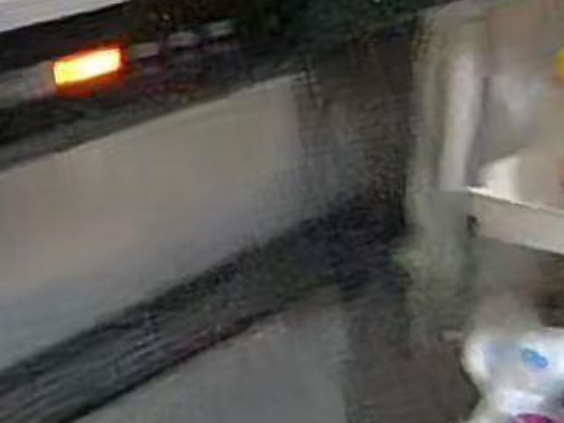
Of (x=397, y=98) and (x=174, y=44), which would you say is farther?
(x=397, y=98)

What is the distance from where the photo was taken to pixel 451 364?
941 mm

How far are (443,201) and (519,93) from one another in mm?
163

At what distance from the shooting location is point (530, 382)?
3.230ft

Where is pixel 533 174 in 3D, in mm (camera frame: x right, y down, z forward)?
(225, -32, 996)

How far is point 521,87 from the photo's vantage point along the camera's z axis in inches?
37.72

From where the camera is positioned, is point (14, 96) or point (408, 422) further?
point (408, 422)

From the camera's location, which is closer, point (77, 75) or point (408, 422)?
point (77, 75)

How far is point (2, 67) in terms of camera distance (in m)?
0.418

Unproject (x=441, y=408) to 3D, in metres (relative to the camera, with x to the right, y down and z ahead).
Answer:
(0.141, 0.173, 0.978)

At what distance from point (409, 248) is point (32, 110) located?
476mm

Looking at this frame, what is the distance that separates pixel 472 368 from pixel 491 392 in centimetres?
2.8

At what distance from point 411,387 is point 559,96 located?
273 mm

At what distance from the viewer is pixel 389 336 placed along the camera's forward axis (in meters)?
0.926

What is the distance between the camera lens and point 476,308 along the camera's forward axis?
3.223ft

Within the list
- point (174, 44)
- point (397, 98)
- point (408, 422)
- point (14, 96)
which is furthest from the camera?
point (408, 422)

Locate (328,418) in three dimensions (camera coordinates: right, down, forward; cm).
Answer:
(3.9, 17.4, 93.2)

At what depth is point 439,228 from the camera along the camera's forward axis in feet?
2.868

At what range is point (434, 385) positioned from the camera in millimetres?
967

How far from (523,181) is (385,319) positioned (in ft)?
0.678

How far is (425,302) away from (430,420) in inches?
4.88

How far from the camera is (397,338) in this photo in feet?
3.033

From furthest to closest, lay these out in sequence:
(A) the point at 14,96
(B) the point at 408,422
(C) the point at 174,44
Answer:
1. (B) the point at 408,422
2. (C) the point at 174,44
3. (A) the point at 14,96
